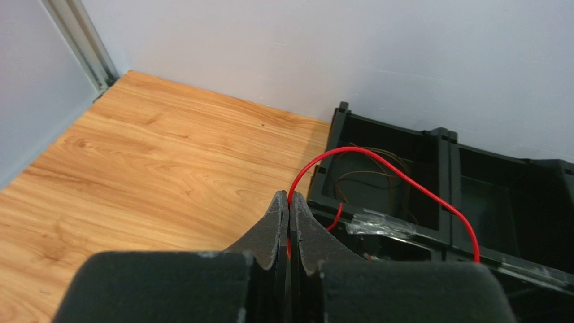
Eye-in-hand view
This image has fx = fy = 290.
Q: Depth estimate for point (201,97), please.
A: Maybe 43.5 cm.
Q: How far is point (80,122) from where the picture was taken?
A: The depth is 39.5 cm.
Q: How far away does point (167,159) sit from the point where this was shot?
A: 36.8 cm from the camera.
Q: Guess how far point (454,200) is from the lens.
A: I'd estimate 25.7 cm.
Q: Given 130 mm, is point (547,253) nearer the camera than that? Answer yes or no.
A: No.
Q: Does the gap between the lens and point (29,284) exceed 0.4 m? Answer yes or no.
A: No.
